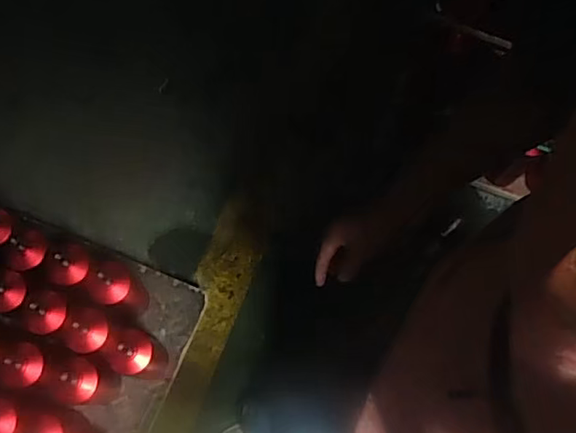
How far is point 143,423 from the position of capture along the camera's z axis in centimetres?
112.5

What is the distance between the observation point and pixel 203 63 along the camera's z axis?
1251 mm

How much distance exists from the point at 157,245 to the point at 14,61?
51.5 centimetres

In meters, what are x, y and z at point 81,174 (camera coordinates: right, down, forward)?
(-0.503, -0.102, 1.361)

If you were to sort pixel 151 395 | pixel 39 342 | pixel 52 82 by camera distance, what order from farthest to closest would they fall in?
pixel 52 82, pixel 151 395, pixel 39 342

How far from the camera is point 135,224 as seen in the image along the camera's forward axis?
1376 mm

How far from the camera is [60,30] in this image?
118.7 centimetres

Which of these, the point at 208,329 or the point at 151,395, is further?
the point at 208,329

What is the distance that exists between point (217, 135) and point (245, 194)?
0.165 m

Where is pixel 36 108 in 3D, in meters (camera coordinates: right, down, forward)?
(-0.586, -0.252, 1.302)

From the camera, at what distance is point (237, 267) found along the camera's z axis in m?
1.351

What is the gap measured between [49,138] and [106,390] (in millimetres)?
615

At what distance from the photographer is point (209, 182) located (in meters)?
1.405

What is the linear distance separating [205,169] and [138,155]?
0.165 m

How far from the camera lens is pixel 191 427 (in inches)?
48.57

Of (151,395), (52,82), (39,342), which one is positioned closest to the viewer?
(39,342)

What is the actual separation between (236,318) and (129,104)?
0.563 meters

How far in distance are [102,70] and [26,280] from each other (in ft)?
1.665

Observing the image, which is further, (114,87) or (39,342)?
(114,87)

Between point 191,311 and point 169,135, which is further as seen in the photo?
point 169,135

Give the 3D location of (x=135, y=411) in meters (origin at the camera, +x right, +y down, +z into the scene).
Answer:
(-0.311, 0.396, 1.133)

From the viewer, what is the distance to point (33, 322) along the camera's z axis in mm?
1031

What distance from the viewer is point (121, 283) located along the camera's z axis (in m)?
1.048
